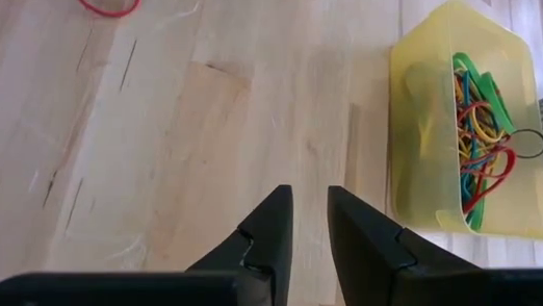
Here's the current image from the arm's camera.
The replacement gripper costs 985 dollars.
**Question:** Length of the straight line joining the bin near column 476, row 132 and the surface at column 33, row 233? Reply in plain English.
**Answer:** Approximately 298 millimetres.

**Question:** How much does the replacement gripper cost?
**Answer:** The replacement gripper costs 985 dollars.

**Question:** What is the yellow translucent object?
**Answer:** A plastic bin

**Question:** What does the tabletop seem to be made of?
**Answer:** Wood

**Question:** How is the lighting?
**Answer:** Bright and even

